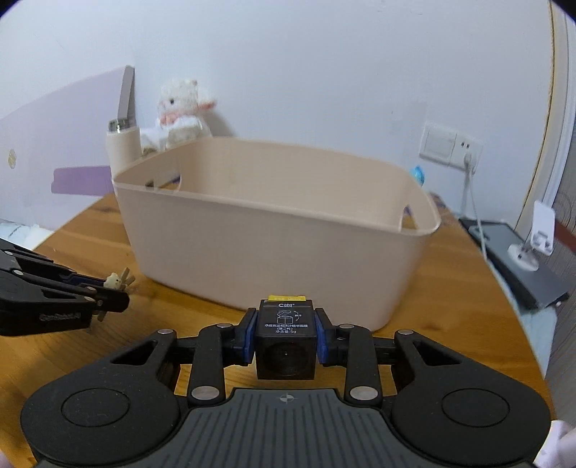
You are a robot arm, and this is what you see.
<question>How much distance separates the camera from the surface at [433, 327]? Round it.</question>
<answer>Somewhere near 0.25 m.</answer>
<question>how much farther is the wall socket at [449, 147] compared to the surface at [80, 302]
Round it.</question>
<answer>About 0.42 m further away.</answer>
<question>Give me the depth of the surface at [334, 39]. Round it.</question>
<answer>I'd estimate 0.47 m.</answer>
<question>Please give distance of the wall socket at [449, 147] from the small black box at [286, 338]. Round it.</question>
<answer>Somewhere around 0.68 m.</answer>
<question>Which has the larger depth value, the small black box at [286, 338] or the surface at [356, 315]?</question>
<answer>The surface at [356, 315] is more distant.</answer>
